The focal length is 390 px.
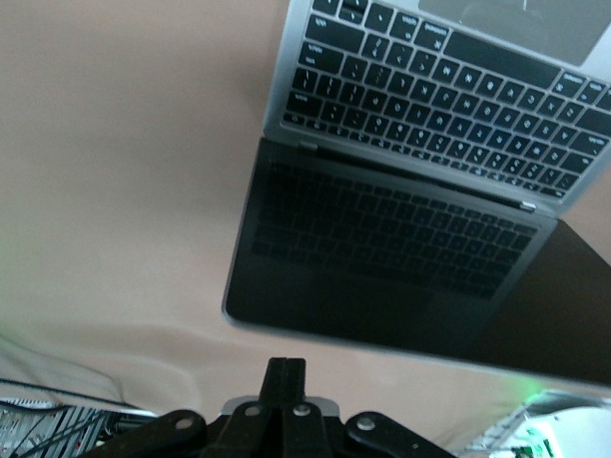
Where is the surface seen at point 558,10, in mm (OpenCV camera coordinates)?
(175, -151, 265)

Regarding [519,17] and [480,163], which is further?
[480,163]

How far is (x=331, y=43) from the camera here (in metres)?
0.278

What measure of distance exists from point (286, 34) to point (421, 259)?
0.600 feet

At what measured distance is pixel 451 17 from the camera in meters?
0.267

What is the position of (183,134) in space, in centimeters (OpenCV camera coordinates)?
(-10.2, -7.9, 32.6)

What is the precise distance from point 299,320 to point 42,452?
3.998 feet

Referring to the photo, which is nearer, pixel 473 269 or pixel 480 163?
pixel 473 269

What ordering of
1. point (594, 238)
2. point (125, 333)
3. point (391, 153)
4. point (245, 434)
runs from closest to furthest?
point (245, 434), point (391, 153), point (594, 238), point (125, 333)

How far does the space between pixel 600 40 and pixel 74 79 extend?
0.392 meters

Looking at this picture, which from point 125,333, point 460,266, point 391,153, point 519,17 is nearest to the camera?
point 460,266

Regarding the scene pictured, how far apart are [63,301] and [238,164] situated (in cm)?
28.8

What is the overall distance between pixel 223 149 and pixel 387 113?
0.141m

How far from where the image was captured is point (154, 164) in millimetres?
343

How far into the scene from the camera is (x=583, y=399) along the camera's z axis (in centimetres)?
60.5

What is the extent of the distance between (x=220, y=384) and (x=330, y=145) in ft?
1.328

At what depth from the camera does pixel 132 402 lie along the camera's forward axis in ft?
1.943

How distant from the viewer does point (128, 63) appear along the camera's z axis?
291 millimetres

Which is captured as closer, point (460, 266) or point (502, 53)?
point (460, 266)

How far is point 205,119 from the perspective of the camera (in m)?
0.318

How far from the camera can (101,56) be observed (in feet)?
0.946

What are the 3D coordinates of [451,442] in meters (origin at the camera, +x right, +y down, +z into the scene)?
(0.269, 0.393, 0.695)

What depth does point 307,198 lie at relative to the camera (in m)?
0.263
